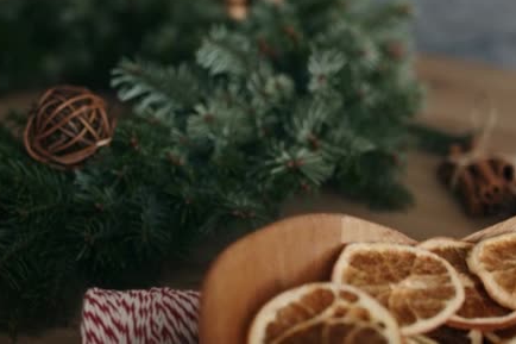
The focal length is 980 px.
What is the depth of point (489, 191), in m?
0.682
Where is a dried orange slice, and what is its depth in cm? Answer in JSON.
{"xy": [403, 282], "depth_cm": 48.6}
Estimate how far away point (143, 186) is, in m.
0.617
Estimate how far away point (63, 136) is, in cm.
60.6
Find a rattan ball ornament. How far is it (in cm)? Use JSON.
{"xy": [67, 126], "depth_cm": 60.8}
